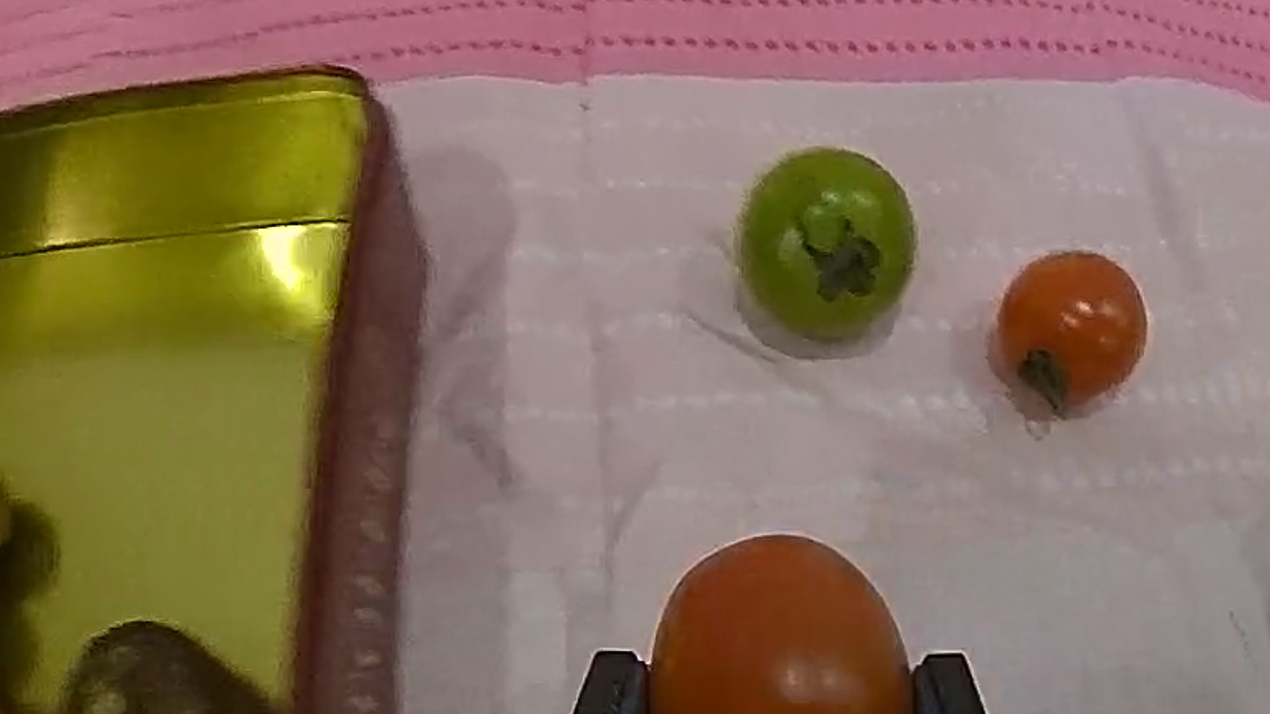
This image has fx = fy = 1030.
Would pushing the small red tomato at (1068, 338) away from the green tomato at (830, 234) send it rightward in this image?
Options: yes | no
yes
For an observer opposite the camera and looking at it, does the green tomato at (830, 234) appear to the left of the small red tomato at (1068, 338)?
Options: no | yes
no
